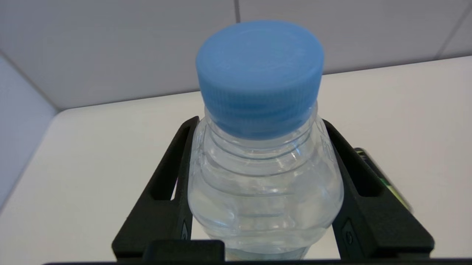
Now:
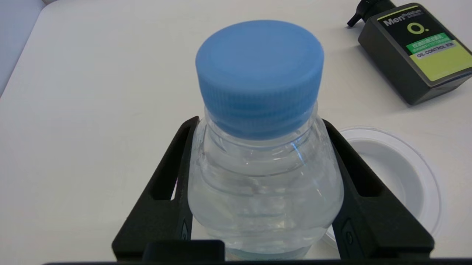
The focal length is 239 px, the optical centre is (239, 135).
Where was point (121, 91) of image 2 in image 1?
[116, 209]
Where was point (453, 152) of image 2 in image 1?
out of view
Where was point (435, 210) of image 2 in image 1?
out of view
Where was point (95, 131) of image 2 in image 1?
[88, 250]
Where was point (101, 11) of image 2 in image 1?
[105, 124]
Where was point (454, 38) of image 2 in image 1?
[387, 183]
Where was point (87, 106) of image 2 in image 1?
[84, 223]
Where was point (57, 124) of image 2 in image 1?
[53, 241]
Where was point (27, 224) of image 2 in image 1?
out of view
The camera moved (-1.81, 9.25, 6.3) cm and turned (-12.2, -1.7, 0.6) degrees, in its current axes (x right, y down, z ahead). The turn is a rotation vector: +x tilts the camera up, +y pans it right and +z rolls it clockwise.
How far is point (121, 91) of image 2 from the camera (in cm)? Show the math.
Same point in image 1: (116, 209)
Lens distortion: small
With the camera's turn undone = (116, 209) rotated by (12.2, 1.7, -0.6) degrees = (130, 156)
Disparity in y = 156 - 91 = 65 px
Pixels from centre = 156 - 135 = 21 px
Depth = (focal length * move down - pixels from centre * move ahead) / disparity = (239 * 9.25 - 21 * 6.3) / 65 = (2210.75 - 132.3) / 65 = 2078.45 / 65 = 32.0 cm
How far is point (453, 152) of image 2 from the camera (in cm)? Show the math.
Same point in image 1: out of view, so can't triangulate
Estimated depth: about 22.3 cm
